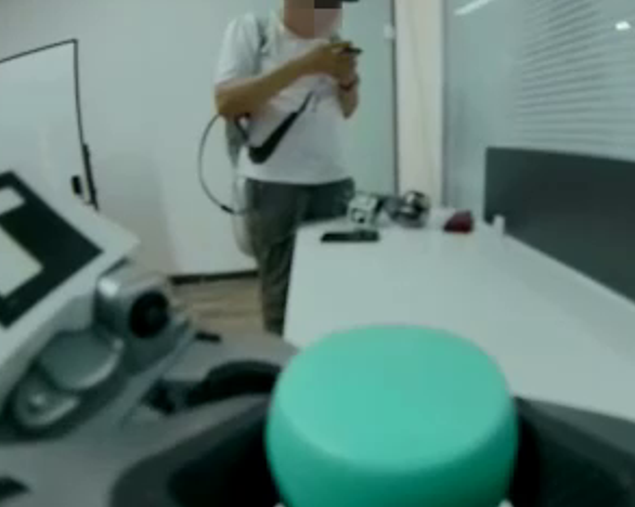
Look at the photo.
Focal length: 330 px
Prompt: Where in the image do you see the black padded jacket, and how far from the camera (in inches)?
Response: No black padded jacket visible.

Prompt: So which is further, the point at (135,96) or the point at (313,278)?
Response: The point at (135,96).

